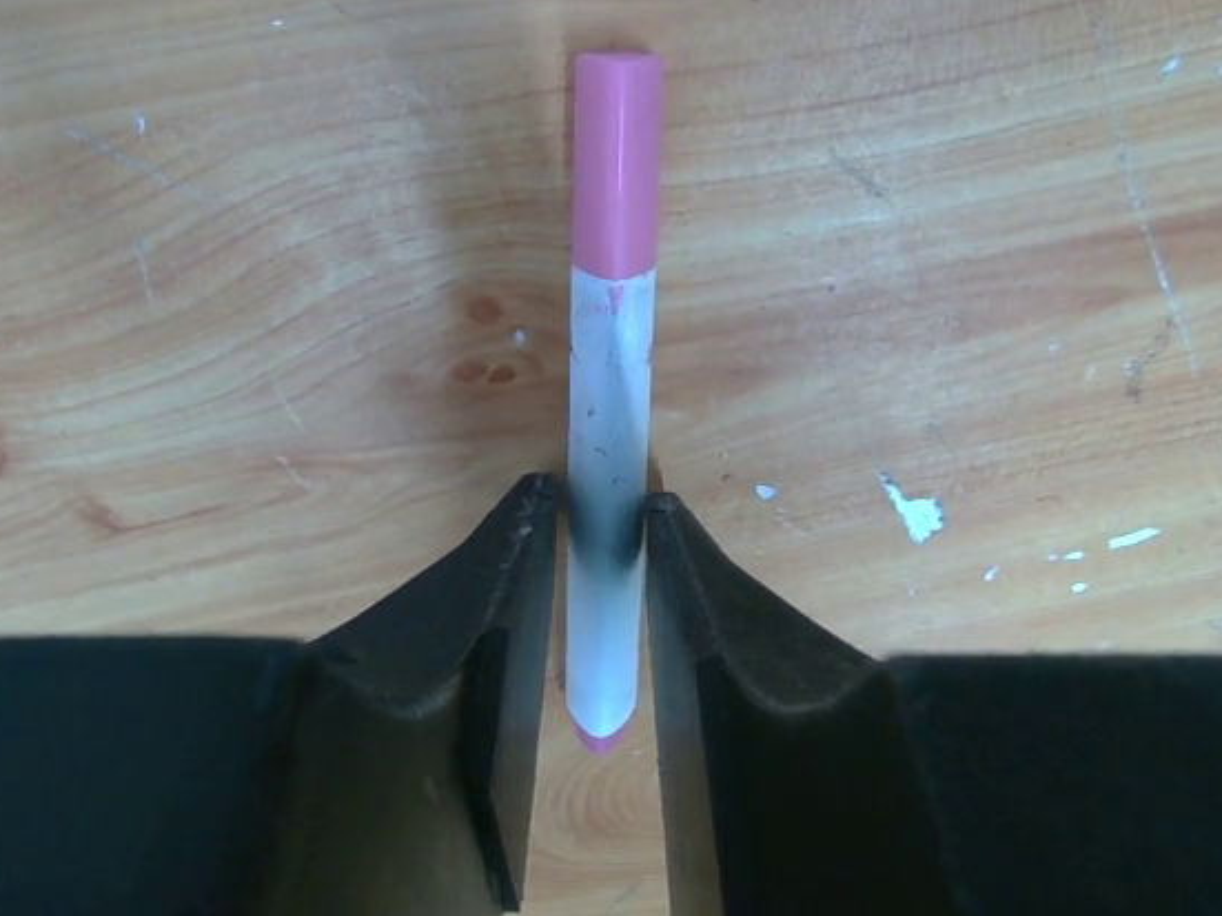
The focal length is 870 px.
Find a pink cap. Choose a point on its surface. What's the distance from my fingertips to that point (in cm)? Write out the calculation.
Where the fingertips would meet: at (597, 501), depth ≈ 14.9 cm
Pink cap: at (619, 87), depth ≈ 11.7 cm
Forward = object depth - fingertip depth = 11.7 - 14.9 = -3.2 cm
Right of the fingertips ≈ 0.3 cm
Down from the fingertips ≈ -6.0 cm
Total distance = √(forward² + right² + down²) = √((-3.2)² + 0.3² + (-6.0)²) = 6.8 cm
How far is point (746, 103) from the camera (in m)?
0.13
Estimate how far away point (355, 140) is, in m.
0.13
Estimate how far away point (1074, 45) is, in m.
0.12
